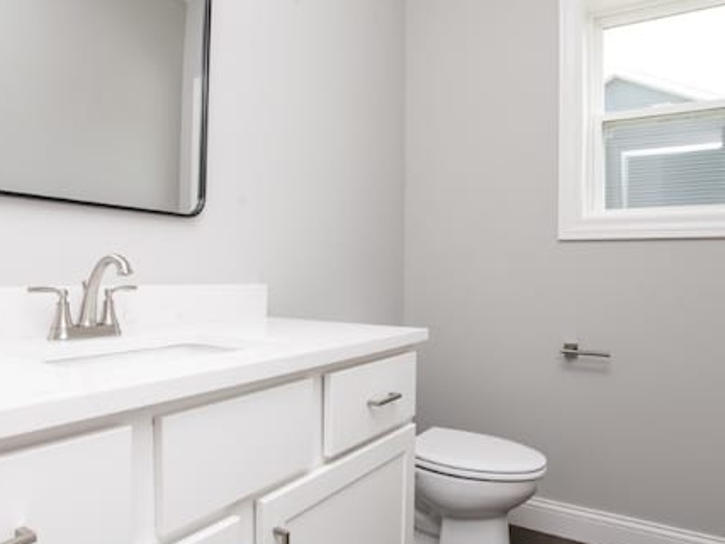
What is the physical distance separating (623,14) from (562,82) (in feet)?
1.29

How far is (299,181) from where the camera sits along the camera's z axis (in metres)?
1.80

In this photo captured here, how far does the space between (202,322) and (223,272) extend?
0.56 feet

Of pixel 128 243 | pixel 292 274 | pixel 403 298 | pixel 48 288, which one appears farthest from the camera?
pixel 403 298

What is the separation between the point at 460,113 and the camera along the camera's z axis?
2.34m

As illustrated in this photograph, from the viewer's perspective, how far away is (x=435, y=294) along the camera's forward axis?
2382mm

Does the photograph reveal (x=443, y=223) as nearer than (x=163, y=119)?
No

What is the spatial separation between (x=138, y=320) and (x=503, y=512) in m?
1.23

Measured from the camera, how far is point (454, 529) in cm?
173

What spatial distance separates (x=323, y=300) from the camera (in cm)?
191

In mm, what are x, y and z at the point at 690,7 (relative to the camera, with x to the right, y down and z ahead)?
(1216, -981, 2075)

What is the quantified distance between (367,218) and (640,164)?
1062 mm

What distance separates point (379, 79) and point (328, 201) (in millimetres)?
669

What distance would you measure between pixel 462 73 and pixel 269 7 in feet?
3.17

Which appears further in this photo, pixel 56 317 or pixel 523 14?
pixel 523 14

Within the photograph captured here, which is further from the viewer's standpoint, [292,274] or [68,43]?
[292,274]

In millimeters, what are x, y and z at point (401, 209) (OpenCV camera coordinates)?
(172, -277, 2444)

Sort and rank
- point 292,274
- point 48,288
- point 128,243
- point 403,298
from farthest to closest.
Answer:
point 403,298
point 292,274
point 128,243
point 48,288

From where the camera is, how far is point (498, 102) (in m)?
2.25

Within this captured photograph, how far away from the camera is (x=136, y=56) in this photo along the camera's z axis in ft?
4.32

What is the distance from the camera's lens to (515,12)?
222cm

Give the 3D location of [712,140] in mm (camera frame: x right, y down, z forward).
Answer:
(1259, -474, 2011)

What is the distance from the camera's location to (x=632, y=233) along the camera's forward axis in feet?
6.58
